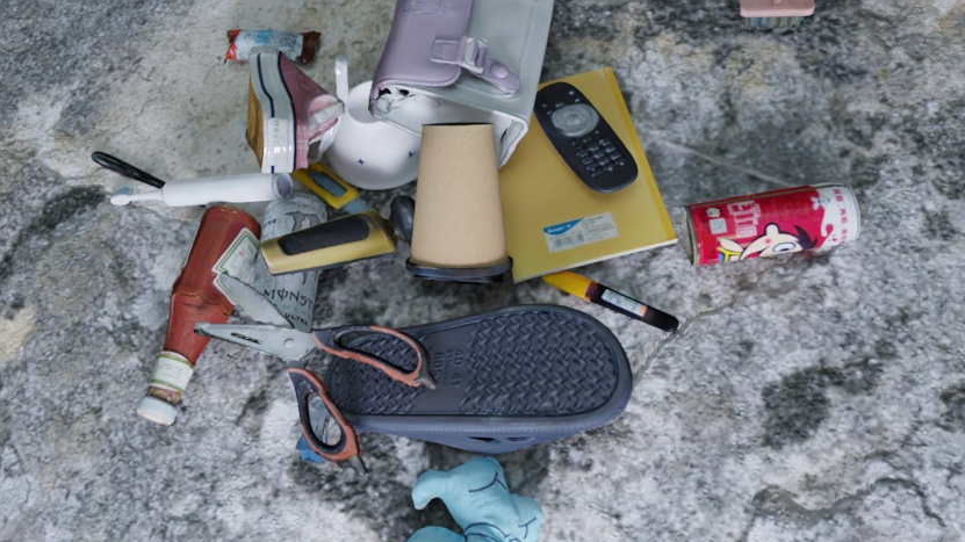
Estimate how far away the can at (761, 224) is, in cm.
89.3
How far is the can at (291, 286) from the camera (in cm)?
96.9
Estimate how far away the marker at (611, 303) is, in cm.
91.4
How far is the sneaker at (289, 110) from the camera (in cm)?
98.6
